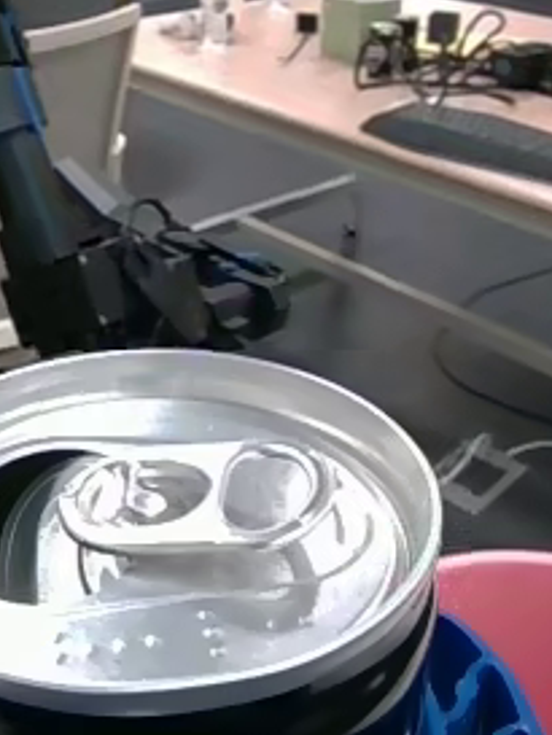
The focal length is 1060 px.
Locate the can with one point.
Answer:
[149, 669]

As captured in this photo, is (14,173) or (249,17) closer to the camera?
(14,173)

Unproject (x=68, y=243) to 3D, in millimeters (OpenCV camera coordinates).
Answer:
(-89, -53, 444)

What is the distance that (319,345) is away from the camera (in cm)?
270.3

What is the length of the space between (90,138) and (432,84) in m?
0.66

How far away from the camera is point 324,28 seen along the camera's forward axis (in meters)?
2.16

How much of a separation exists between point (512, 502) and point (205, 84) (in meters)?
1.02

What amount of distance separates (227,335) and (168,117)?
391.7cm

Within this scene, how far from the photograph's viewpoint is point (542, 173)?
5.228ft

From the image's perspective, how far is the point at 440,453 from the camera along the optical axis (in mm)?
2333

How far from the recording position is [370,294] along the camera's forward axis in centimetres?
296.7

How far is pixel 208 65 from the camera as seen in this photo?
2.10 meters

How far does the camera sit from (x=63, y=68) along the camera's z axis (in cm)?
164.5

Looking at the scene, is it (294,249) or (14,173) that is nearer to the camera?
(14,173)

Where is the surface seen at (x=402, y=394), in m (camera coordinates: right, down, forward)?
(0.290, 0.057, 2.531)

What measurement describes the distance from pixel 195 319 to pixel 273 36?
194.4 centimetres

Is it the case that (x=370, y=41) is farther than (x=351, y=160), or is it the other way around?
(x=370, y=41)

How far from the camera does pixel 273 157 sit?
3.86 meters
